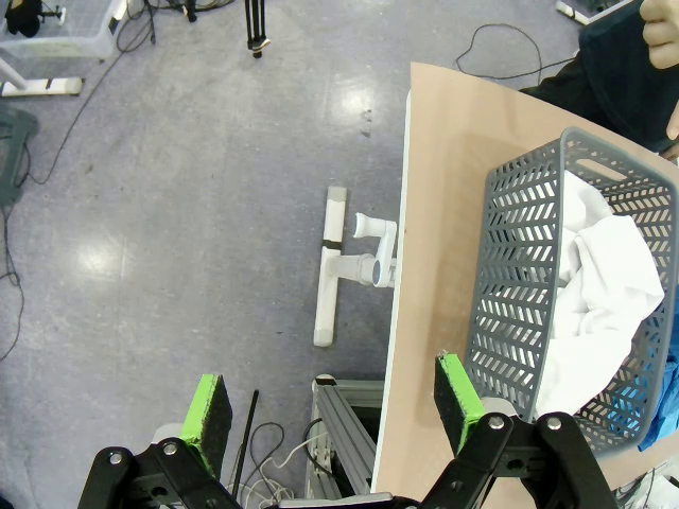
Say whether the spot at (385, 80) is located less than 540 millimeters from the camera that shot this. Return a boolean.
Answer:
false
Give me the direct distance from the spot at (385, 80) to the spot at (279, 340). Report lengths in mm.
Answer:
983
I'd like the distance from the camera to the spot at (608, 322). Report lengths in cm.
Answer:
31.2
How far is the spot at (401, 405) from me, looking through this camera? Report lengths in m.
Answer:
0.373
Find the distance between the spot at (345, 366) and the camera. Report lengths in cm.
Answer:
126.2
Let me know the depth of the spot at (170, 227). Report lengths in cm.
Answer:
114.1
